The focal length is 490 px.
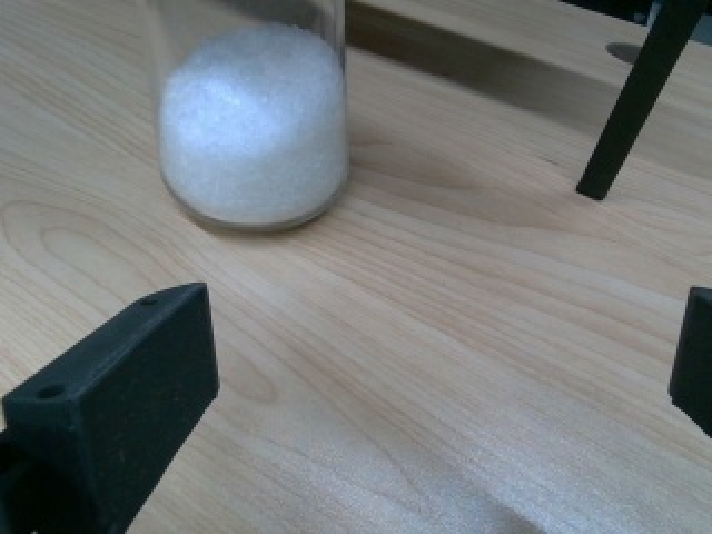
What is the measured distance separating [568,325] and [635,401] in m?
0.03

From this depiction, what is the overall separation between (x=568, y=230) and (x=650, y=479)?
0.09m

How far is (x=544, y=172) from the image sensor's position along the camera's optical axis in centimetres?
18.4

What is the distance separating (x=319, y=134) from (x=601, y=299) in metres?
0.10

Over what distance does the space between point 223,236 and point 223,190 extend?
19mm

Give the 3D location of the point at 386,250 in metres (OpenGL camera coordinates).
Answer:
(0.009, 0.005, -0.146)

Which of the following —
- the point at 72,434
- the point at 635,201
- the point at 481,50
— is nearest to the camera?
the point at 72,434

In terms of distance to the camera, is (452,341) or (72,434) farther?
(452,341)

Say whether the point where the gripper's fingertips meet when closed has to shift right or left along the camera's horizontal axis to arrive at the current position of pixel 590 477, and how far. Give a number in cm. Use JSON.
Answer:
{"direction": "right", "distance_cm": 3.2}

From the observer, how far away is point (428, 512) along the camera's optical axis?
0.310ft

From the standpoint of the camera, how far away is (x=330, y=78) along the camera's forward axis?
0.13m

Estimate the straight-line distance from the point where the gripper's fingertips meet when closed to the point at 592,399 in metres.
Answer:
0.05

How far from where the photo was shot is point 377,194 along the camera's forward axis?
16.6 centimetres

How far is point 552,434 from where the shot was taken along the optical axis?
10.7cm

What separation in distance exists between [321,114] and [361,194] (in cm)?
4.0

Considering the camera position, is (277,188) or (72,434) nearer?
(72,434)

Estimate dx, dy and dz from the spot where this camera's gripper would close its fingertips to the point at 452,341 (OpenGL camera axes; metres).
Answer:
(0.006, -0.013, -0.013)

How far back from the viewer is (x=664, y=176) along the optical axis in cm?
19.0

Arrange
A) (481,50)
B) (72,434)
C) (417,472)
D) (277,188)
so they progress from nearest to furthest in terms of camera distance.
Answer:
1. (72,434)
2. (417,472)
3. (277,188)
4. (481,50)

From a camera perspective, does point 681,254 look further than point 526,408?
Yes

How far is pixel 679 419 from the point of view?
0.11m

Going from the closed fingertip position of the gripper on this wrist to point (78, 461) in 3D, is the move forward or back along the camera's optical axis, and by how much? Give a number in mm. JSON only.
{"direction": "back", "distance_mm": 58}

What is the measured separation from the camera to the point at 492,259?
147 mm

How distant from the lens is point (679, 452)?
0.346 feet

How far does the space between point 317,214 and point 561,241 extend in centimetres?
8.1

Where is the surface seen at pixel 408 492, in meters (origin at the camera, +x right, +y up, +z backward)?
(0.011, -0.046, -0.097)

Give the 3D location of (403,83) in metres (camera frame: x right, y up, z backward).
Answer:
(0.023, 0.088, -0.230)
